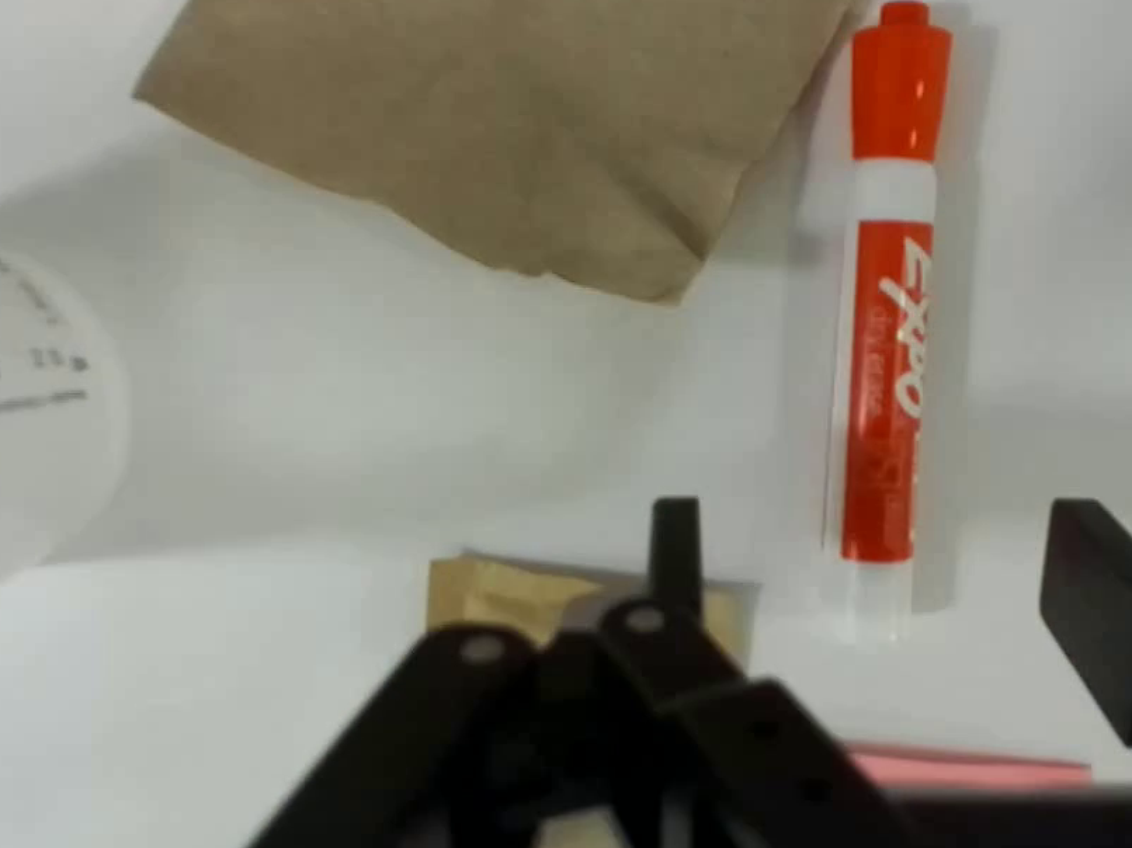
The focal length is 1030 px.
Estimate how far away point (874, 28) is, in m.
0.184
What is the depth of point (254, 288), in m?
0.200
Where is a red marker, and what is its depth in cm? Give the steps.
Position in the image: (896, 49)
Opposite edges: (860, 623), (905, 1)
Apparent span = √((905 − 860)² + (623 − 1)²) = 624 px
Real span ≈ 11.9 cm
Depth = focal length × real span / apparent span = 1030 × 11.9 / 624 = 19.6 cm
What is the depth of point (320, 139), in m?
0.178
